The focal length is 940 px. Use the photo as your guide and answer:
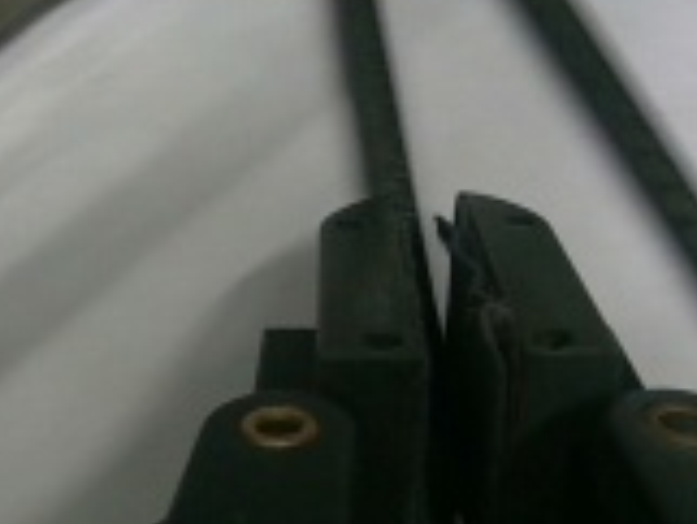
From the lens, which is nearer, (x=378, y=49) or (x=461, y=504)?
(x=461, y=504)

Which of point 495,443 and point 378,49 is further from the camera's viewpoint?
point 378,49

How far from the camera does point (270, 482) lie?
0.214ft

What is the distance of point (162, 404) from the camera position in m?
0.109

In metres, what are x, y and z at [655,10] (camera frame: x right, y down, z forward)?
(0.041, -0.034, 0.127)

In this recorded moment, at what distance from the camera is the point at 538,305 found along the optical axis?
0.266ft

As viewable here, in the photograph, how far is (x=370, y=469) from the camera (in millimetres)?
77

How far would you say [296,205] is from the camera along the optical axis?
11.7 centimetres

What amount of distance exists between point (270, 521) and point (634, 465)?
2.6 cm

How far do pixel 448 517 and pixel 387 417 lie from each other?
0.74 inches

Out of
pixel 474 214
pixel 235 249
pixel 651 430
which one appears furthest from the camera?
pixel 235 249

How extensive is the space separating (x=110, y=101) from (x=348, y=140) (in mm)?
31

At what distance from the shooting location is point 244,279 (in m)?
0.114

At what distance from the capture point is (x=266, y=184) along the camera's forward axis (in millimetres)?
118

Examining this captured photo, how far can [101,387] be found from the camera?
110 millimetres

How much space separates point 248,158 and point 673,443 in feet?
0.220

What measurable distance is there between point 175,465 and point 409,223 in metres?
0.038

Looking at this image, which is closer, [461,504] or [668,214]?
[461,504]

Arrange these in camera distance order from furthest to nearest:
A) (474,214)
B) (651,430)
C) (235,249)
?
1. (235,249)
2. (474,214)
3. (651,430)

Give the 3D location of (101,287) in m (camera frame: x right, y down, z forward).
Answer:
(-0.030, 0.003, 0.113)

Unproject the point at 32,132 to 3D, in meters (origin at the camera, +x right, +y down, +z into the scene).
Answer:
(-0.040, -0.017, 0.120)

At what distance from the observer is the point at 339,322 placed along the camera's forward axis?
8.0 centimetres

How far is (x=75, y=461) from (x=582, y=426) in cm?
5.9
